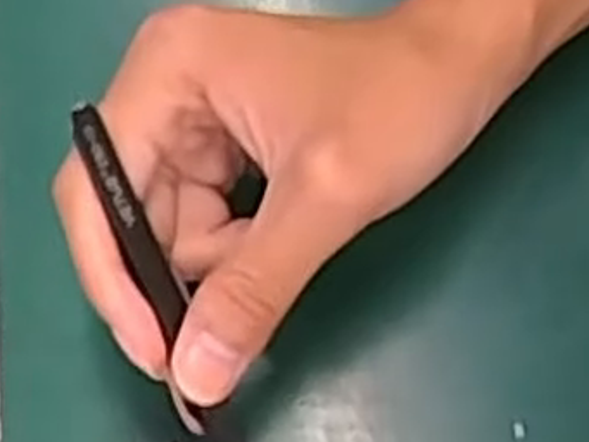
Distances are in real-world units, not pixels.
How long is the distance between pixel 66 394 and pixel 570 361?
0.155m

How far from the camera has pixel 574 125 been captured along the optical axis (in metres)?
0.426

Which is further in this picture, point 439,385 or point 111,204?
point 439,385

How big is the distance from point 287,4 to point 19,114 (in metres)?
0.098

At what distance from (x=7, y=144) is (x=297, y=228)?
0.143m

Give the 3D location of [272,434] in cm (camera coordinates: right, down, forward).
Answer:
(-0.7, 6.4, 39.6)

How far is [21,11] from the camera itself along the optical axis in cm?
44.3

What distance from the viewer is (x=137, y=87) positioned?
1.090 feet

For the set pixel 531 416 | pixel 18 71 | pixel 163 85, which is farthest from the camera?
pixel 18 71

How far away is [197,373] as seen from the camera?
33.0cm

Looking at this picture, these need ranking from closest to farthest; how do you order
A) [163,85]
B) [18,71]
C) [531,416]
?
[163,85]
[531,416]
[18,71]

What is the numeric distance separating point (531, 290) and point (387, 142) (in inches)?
4.01

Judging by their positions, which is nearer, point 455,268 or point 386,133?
point 386,133

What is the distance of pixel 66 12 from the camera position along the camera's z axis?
446 mm

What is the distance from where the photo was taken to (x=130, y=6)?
0.451 m

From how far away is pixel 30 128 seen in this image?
433 millimetres

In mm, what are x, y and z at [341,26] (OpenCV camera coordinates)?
(13, -53, 353)

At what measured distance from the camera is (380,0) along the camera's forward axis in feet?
1.467

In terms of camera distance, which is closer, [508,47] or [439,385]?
[508,47]

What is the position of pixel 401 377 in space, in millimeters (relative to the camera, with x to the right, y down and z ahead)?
(33, 48, 403)

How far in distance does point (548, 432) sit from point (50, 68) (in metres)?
0.201

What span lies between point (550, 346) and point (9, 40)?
0.671 ft

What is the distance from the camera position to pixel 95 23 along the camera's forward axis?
0.446 meters
